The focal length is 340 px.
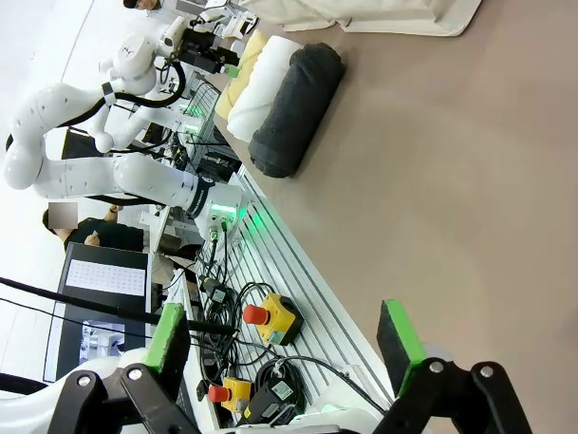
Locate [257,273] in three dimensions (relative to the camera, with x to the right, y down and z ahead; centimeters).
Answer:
(-7.8, 14.2, 84.9)

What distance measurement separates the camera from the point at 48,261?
3082 mm

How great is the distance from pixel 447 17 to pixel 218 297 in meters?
0.87

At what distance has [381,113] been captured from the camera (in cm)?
39.3

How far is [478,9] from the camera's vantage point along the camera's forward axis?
28.6 centimetres

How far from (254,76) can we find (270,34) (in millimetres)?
369

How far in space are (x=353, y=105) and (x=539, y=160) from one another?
276mm

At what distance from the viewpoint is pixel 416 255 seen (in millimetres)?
298

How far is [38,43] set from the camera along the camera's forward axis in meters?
3.27

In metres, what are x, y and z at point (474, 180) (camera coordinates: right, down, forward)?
(0.159, -0.031, 0.265)

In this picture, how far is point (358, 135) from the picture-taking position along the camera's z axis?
1.373 feet

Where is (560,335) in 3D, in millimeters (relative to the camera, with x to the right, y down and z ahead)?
(182, 79, 168)

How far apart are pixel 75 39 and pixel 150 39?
166.77 inches

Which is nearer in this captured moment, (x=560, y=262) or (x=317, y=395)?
(x=560, y=262)

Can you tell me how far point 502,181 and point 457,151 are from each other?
0.190ft

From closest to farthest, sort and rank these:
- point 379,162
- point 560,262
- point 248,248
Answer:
point 560,262 → point 379,162 → point 248,248

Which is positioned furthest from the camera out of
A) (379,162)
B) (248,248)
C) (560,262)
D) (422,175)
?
(248,248)

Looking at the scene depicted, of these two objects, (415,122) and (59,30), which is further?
(59,30)

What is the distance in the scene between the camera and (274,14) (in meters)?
0.65

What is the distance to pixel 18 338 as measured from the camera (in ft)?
7.02

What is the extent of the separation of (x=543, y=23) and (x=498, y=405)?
1.060ft

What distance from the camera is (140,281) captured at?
1.29 metres

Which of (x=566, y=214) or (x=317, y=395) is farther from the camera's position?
(x=317, y=395)
